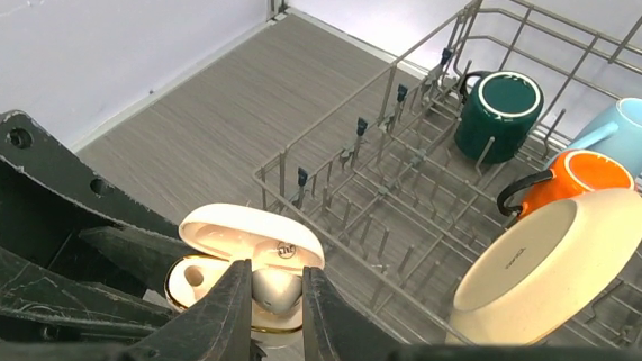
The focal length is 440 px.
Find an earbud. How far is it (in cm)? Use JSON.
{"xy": [276, 287], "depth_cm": 14.5}
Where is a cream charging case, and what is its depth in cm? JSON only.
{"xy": [231, 233], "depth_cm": 15.7}
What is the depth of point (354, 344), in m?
0.080
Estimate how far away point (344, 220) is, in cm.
54.9
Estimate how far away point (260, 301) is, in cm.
14.8
